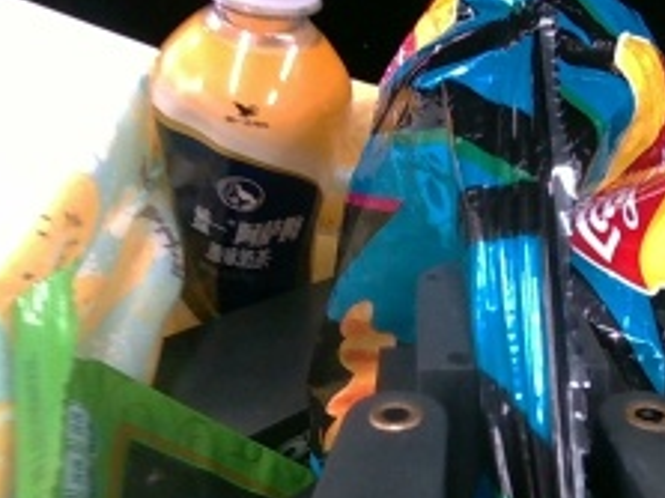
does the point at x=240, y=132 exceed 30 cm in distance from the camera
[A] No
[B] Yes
[A] No
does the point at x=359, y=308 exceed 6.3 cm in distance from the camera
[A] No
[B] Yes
[B] Yes
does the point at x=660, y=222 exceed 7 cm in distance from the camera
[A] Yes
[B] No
[A] Yes
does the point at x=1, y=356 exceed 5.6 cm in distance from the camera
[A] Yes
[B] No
[A] Yes
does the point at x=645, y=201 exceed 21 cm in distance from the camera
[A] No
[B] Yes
[A] No
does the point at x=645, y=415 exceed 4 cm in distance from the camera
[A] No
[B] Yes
[B] Yes
